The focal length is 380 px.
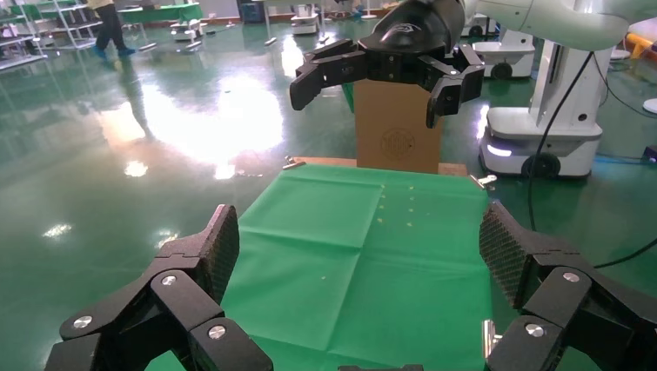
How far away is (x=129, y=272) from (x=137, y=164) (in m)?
1.129

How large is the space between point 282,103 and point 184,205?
1652mm

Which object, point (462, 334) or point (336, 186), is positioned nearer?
point (462, 334)

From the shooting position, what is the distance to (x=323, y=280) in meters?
0.753

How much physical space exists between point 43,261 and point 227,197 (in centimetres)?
98.2

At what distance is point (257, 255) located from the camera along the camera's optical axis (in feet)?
2.687

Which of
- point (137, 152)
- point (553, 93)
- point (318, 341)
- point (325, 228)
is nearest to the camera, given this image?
point (318, 341)

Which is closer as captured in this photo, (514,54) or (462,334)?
(462,334)

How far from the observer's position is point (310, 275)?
763 mm

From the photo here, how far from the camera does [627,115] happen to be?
2910 mm

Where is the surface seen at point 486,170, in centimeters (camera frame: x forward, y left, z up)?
(237.6, -99.6, 9.3)

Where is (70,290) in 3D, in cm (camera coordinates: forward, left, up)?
(175.5, 120.5, -49.2)

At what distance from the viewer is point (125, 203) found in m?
2.332

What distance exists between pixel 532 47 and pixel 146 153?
363.1 cm

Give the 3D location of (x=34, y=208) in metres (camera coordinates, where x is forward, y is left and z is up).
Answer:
(2.305, 1.787, -0.144)

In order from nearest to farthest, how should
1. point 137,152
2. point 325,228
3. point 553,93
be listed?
1. point 325,228
2. point 553,93
3. point 137,152

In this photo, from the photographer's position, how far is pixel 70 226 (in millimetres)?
2159

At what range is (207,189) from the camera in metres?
2.439

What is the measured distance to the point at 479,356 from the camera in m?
0.597

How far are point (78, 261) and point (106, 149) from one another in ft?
4.324

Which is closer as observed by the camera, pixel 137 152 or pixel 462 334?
pixel 462 334

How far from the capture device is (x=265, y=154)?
2806mm

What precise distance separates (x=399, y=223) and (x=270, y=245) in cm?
30.7
